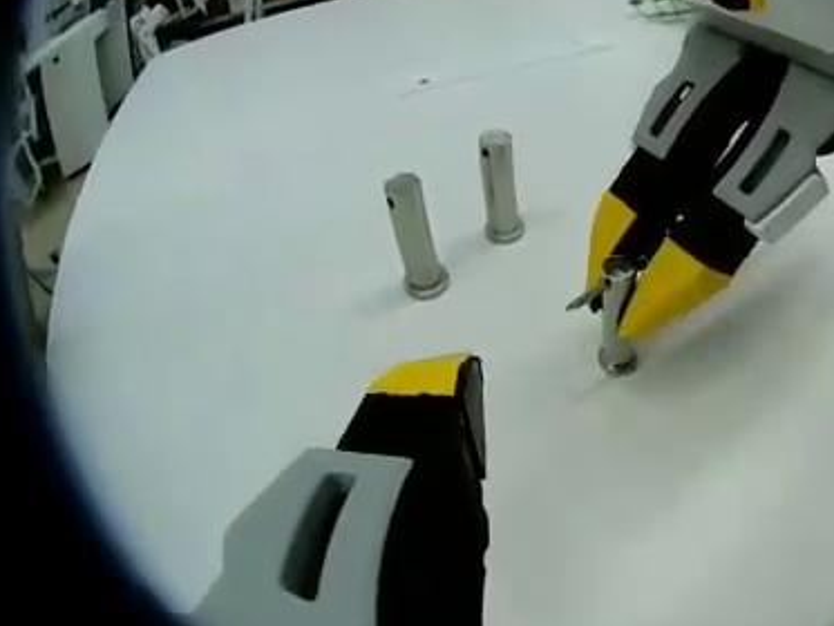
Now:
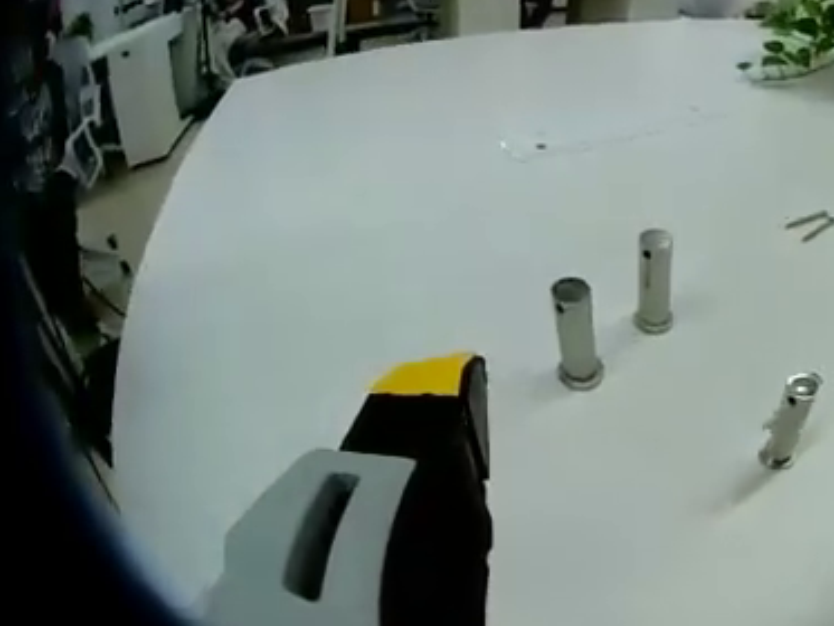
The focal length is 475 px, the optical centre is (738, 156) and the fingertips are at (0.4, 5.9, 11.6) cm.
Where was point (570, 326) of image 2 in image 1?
[404, 226]
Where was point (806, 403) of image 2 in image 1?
[622, 284]
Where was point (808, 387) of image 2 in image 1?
[621, 266]
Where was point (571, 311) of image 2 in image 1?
[402, 207]
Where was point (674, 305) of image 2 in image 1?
[524, 213]
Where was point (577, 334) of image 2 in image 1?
[413, 235]
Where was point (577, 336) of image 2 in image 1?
[413, 238]
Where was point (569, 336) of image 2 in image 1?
[405, 239]
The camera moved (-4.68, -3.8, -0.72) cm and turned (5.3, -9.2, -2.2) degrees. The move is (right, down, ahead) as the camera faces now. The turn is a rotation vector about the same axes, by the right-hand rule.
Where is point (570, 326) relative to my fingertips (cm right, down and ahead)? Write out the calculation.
Match in image 1: (404, 226)
Lens distortion: too large to triangulate
Depth by eye ≈ 20.8 cm
Right of the camera ≈ -8.1 cm
Down from the camera ≈ 8.2 cm
Offset = (right, down, depth) - fingertips = (-8.1, 8.2, 20.8) - (0.4, 5.9, 11.6) = (-8.5, 2.3, 9.2) cm
Between the fingers? no
